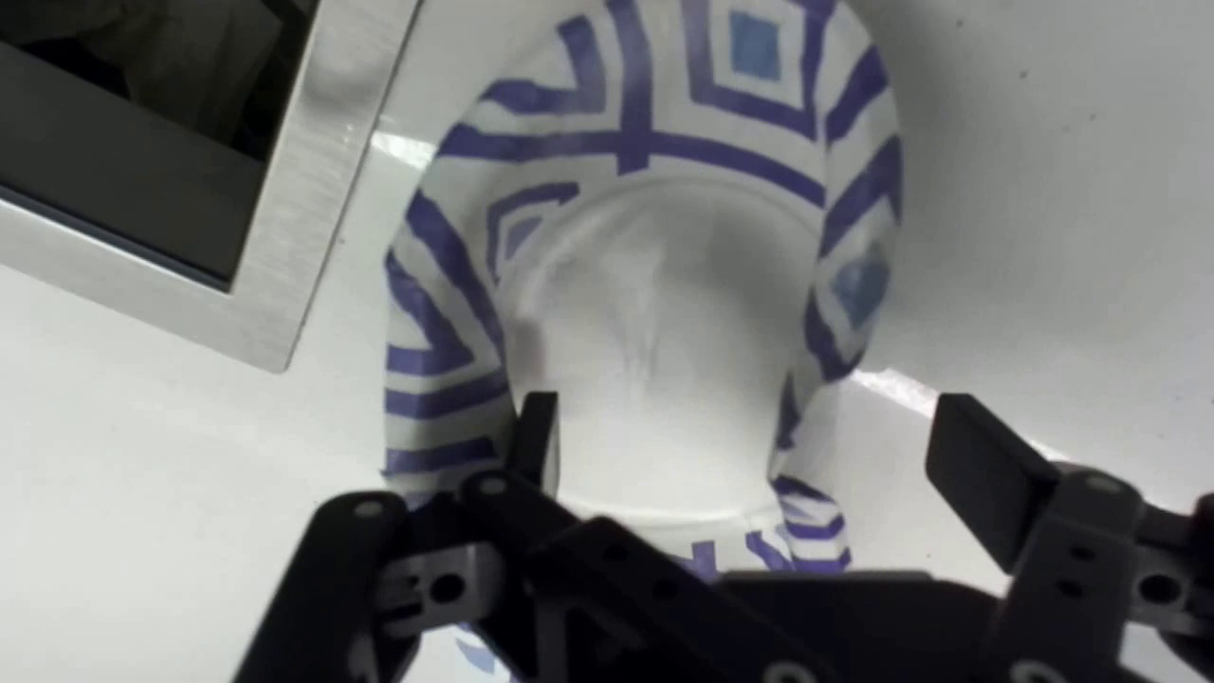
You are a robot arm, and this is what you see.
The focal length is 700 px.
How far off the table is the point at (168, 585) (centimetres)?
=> It's 0.0 centimeters up.
